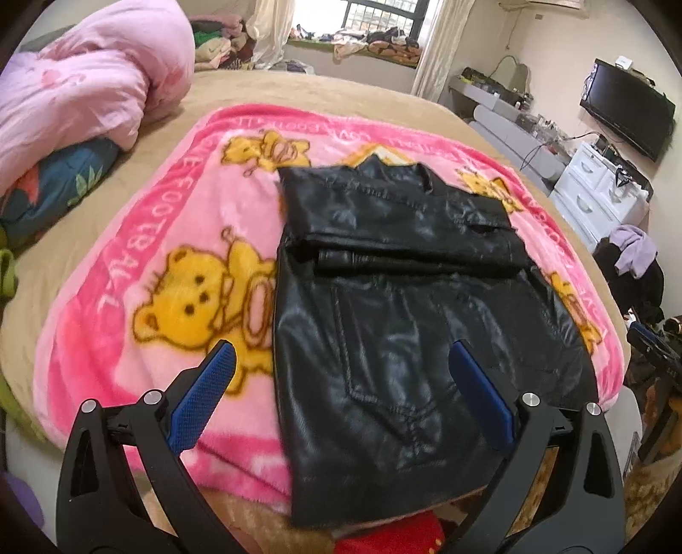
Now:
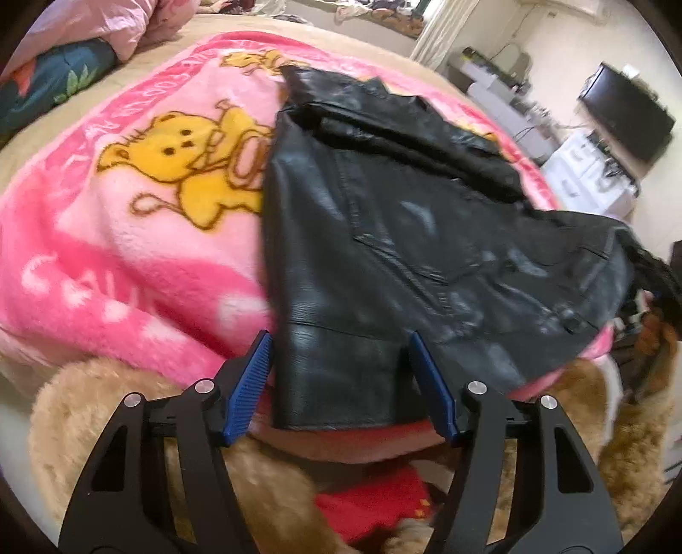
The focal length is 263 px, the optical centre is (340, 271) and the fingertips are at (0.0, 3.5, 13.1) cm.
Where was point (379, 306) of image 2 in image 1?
[359, 450]
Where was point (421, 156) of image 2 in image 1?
[417, 264]
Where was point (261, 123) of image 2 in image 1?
[265, 257]
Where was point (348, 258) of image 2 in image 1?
[338, 416]
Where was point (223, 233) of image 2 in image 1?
[248, 397]
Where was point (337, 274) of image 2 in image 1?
[328, 434]
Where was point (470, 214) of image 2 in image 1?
[461, 323]
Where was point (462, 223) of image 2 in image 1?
[450, 339]
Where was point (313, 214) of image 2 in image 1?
[311, 380]
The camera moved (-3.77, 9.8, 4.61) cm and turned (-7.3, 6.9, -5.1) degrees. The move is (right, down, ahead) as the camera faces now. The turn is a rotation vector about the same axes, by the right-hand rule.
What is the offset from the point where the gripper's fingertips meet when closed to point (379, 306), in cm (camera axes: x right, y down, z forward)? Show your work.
Match in image 1: (359, 450)
Lens distortion: too large to triangulate
Estimated depth ≈ 13.7 cm
Right of the camera = (x - centre x) * depth / focal length = (379 - 340) * 13.7 / 263 = 2.0 cm
Down from the camera = (y - centre y) * depth / focal length = (306 - 271) * 13.7 / 263 = 1.8 cm
Offset = (right, down, depth) - fingertips = (2.0, 1.8, 13.7) - (0.0, 3.5, 13.1) = (2.0, -1.7, 0.6) cm
Between the fingers? maybe
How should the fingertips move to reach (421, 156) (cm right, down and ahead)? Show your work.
Match in image 1: (417, 264)
Lens distortion: too large to triangulate
Estimated depth ≈ 29.5 cm
Right of the camera ≈ 10.1 cm
Down from the camera ≈ -14.3 cm
Offset = (right, down, depth) - fingertips = (10.1, -14.3, 29.5) - (0.0, 3.5, 13.1) = (10.1, -17.8, 16.4) cm
Between the fingers? no
